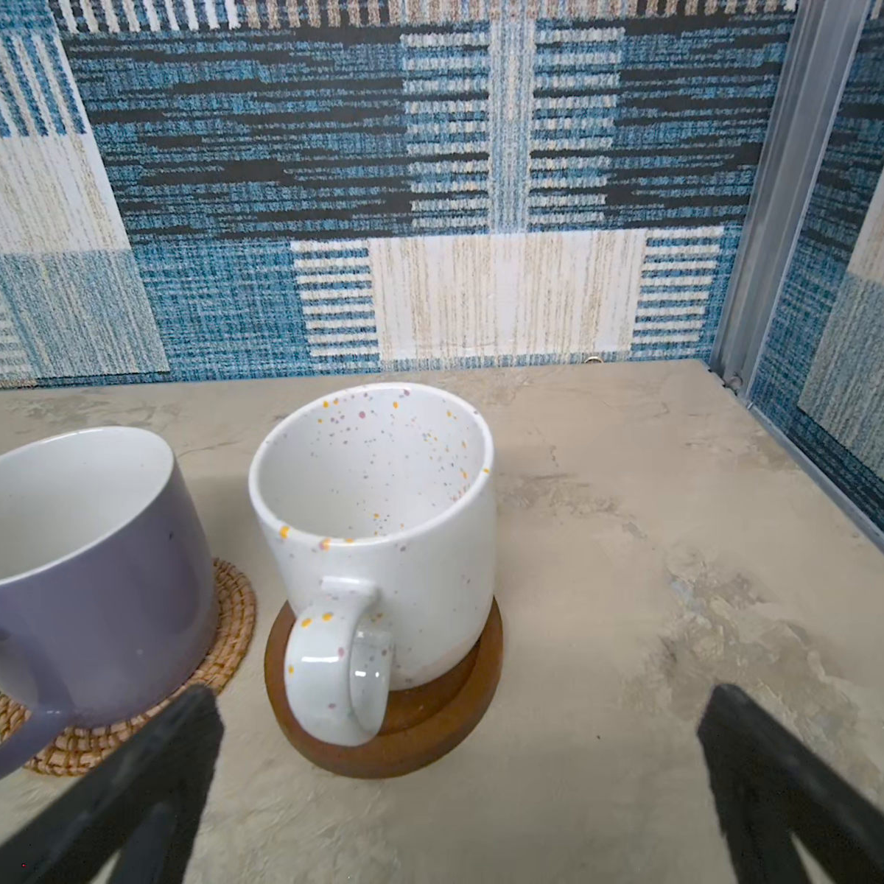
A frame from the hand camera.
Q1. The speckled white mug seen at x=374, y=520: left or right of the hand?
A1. Going by the photo, left.

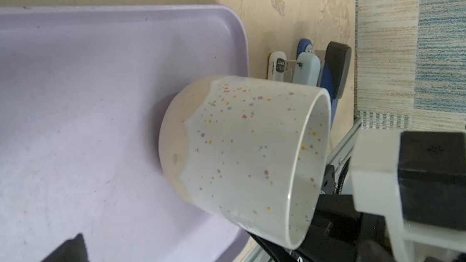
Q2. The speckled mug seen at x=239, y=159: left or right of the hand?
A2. Going by the photo, right.

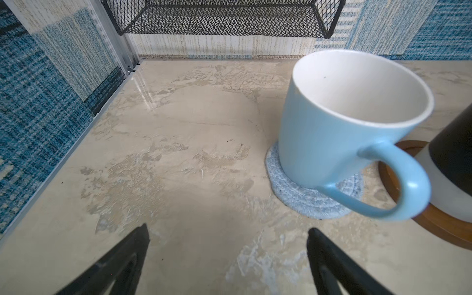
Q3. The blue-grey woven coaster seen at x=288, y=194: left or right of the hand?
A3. Going by the photo, right.

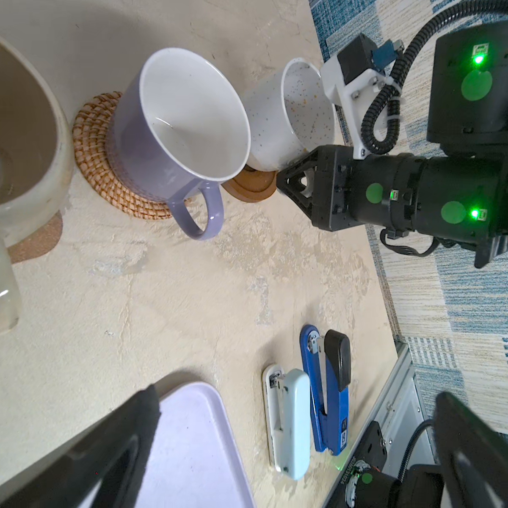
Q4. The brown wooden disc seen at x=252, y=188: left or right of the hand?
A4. Going by the photo, left.

